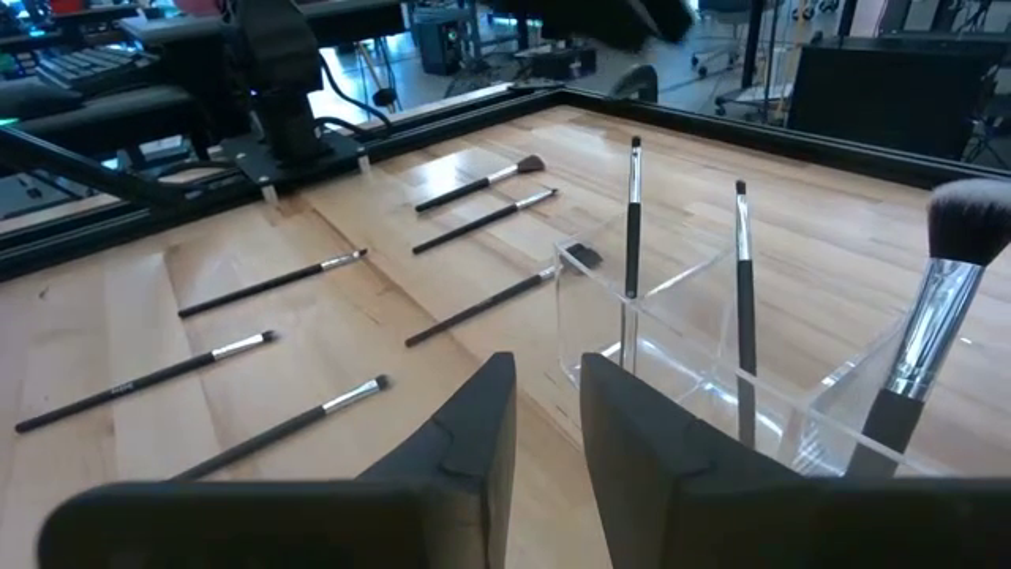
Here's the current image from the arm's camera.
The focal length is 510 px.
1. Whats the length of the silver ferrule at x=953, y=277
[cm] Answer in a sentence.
The overall length of the silver ferrule at x=953, y=277 works out to 5.1 cm.
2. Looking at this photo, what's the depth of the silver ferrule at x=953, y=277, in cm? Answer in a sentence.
The silver ferrule at x=953, y=277 lies at roughly 17.9 cm from the camera.
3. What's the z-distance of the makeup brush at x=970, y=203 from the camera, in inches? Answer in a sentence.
Measured from the camera, the makeup brush at x=970, y=203 is 7.0 in away.
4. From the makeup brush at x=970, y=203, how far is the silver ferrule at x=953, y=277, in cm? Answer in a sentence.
As the crow flies, the makeup brush at x=970, y=203 to the silver ferrule at x=953, y=277 is 2.6 cm.
